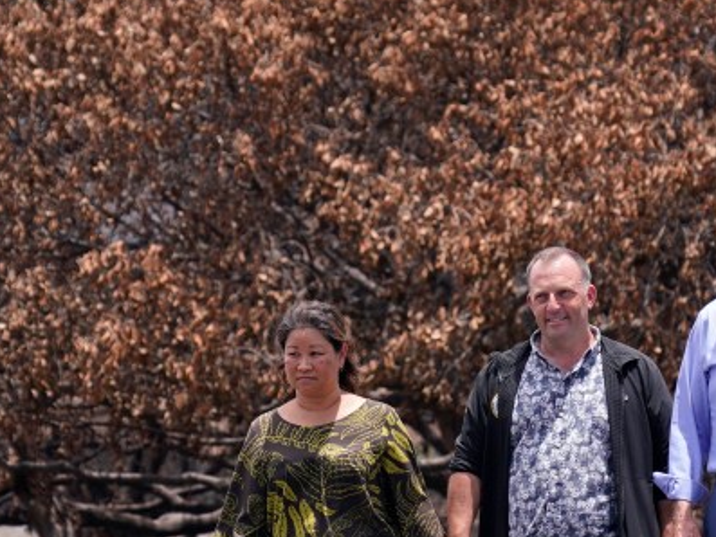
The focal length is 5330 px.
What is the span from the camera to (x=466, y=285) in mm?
51746

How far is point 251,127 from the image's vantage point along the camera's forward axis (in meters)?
55.4

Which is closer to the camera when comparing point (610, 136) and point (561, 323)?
point (561, 323)

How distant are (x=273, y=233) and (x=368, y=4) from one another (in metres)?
3.62

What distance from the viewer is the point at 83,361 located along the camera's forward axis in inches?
2156

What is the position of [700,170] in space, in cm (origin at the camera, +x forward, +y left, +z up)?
(4988, -321, 92)

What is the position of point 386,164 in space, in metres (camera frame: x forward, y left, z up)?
(55.76, -0.30, 1.08)

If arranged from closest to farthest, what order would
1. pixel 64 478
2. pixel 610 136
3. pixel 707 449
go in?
pixel 707 449 → pixel 610 136 → pixel 64 478

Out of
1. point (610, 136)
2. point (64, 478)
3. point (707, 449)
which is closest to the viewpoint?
point (707, 449)

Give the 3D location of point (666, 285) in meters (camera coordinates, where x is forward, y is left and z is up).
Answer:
(53.03, -3.07, -0.17)

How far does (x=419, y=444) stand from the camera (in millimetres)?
73294

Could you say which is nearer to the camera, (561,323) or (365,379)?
(561,323)

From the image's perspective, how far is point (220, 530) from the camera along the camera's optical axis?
16.8 m

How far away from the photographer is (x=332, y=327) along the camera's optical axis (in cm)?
1682

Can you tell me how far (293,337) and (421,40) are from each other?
37.4 meters

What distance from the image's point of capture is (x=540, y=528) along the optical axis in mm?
16121

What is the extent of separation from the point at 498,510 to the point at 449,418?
138ft

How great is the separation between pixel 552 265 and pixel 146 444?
50.5m

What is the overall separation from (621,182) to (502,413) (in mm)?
33186

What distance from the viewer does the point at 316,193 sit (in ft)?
182

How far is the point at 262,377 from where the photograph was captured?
5464 cm

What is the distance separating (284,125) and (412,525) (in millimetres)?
37980
